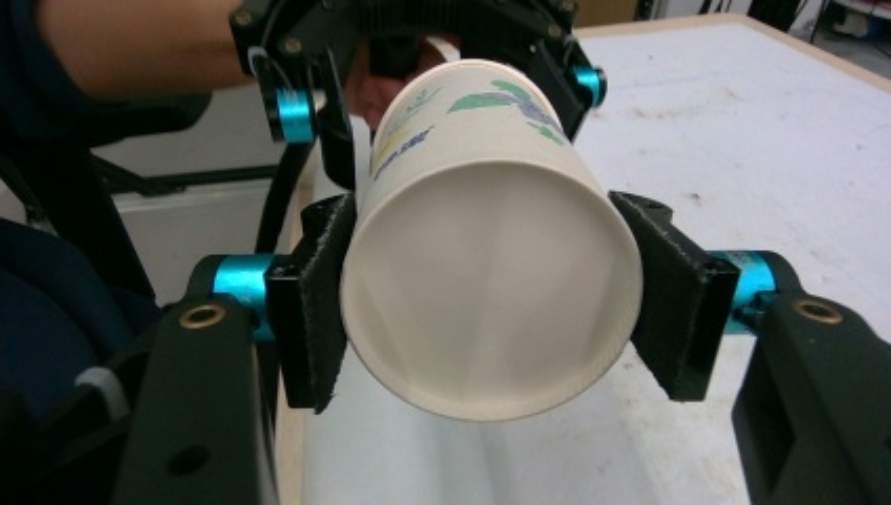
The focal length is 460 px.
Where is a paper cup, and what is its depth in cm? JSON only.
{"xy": [490, 285], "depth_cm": 8.0}
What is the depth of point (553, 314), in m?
0.08
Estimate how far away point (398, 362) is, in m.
0.09
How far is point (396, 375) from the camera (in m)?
0.09
